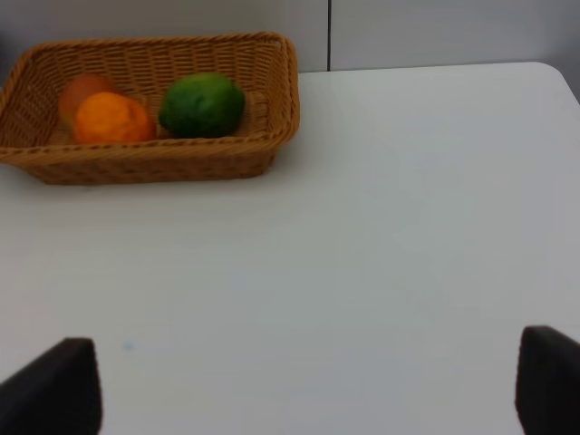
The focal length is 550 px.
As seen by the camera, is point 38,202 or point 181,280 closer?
point 181,280

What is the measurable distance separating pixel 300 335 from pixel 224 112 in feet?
0.801

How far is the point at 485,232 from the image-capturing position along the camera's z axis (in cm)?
49.8

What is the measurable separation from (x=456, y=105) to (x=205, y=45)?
29.0 centimetres

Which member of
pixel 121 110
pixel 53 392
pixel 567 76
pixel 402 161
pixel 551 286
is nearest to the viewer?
pixel 53 392

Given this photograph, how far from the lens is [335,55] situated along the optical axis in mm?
671

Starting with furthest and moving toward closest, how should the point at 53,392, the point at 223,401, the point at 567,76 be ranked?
1. the point at 567,76
2. the point at 223,401
3. the point at 53,392

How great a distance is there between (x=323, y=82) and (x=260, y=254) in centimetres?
27.4

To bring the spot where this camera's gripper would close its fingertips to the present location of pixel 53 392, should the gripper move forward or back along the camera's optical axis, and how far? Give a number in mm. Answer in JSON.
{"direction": "back", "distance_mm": 21}

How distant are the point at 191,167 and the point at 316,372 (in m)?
0.232

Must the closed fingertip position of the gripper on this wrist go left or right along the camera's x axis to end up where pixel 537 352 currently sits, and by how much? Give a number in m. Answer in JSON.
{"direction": "right", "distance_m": 0.046}

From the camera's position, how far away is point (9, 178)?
56.5cm

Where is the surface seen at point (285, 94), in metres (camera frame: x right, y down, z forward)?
(-0.007, -0.123, 0.545)

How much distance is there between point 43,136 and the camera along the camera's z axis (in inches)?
23.45

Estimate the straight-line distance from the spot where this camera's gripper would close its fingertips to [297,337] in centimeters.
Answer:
31.6

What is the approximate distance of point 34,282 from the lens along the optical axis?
0.474m

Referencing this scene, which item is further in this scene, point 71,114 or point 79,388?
point 71,114

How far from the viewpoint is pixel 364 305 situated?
1.470ft

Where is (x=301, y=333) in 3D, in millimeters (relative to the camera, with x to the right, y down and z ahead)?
(7, 90, 431)

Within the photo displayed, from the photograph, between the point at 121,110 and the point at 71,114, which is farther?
the point at 71,114

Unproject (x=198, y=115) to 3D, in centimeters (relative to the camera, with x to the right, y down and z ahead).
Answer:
(-9.3, -10.2, 54.4)

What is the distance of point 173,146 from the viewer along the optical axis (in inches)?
19.29

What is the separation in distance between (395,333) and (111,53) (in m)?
0.437

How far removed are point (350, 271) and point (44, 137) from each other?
363 mm

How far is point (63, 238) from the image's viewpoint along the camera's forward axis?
50.7 centimetres

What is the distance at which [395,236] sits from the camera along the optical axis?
1.630ft

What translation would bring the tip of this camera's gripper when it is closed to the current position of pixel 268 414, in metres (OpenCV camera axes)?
(-0.019, 0.107, 0.268)
